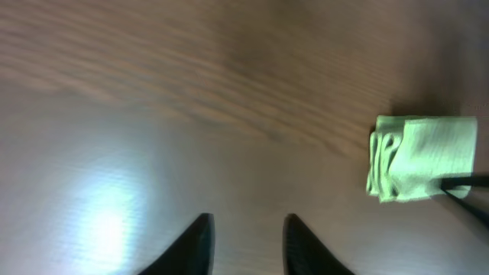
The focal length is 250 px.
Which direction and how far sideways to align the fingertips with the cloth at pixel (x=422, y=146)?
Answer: Right: 22.9 cm.
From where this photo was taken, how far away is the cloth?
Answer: 32.0 cm.
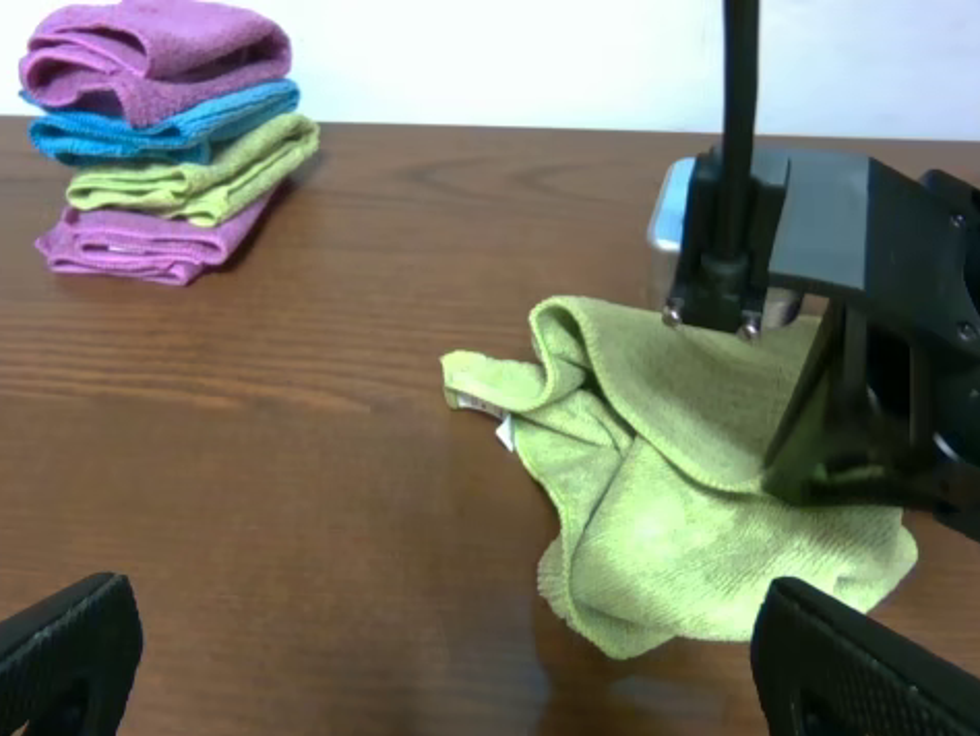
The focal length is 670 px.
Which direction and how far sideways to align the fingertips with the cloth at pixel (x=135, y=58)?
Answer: Left: 16.7 cm.
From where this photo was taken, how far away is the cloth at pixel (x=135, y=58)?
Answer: 36.2 cm.
